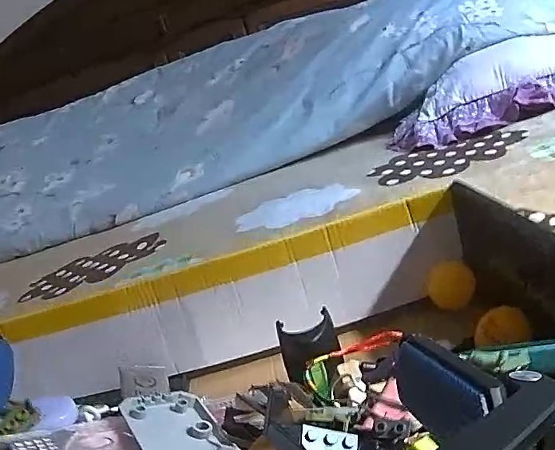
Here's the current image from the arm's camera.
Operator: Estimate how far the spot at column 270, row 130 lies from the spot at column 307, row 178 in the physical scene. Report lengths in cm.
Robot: 20.4 cm.
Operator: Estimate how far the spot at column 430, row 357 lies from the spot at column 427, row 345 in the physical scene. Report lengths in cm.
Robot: 0.5 cm.
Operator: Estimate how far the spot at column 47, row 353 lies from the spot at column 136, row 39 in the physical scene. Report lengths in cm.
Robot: 152.8 cm.
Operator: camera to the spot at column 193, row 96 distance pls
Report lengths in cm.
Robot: 146.5 cm.
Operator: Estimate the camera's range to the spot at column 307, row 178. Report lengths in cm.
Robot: 104.7 cm.
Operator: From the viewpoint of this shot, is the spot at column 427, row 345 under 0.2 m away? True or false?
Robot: True.
